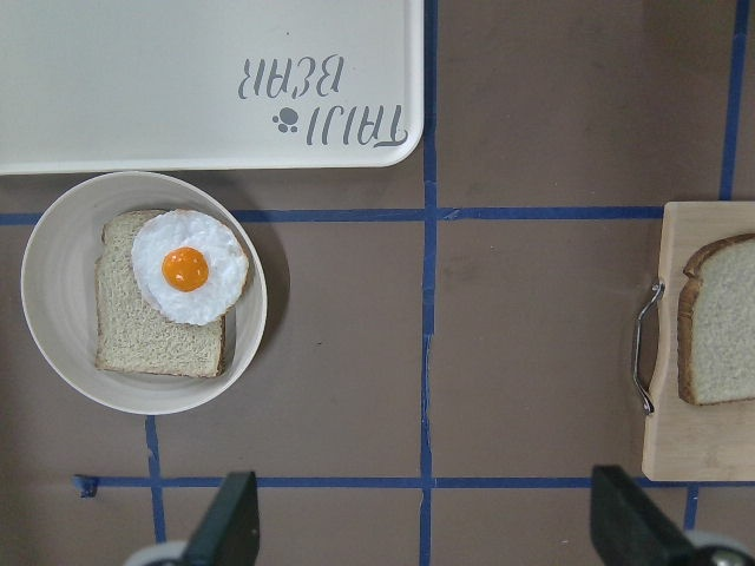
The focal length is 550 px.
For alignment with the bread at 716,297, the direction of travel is right.
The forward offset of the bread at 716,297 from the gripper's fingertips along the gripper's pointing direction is 27.2 centimetres.
